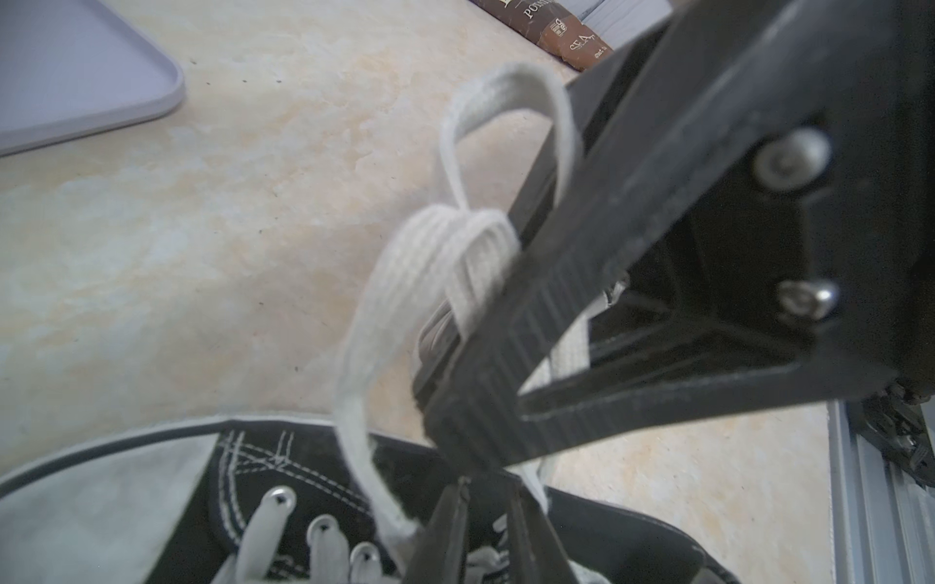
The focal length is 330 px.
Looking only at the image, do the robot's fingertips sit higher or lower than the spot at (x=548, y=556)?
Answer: higher
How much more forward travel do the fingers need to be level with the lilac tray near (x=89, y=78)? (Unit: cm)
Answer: 16.2
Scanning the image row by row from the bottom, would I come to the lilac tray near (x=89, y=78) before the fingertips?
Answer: no
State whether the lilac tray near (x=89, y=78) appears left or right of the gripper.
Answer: left
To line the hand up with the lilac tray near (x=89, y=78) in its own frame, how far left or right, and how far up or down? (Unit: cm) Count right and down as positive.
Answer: (-22.3, -11.4)
